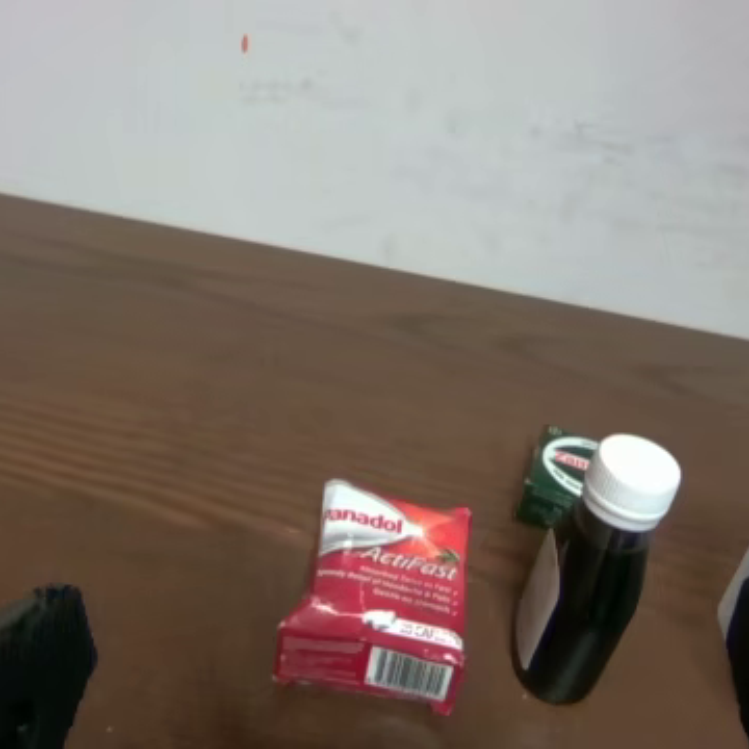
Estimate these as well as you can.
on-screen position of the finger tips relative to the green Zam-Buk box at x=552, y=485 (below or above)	Below
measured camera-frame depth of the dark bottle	24.0 centimeters
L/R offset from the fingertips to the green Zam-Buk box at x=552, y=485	Right: 8.2 centimeters
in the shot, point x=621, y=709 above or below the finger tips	Below
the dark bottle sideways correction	Right: 6.8 centimeters
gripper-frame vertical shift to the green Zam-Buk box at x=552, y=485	Down: 13.4 centimeters
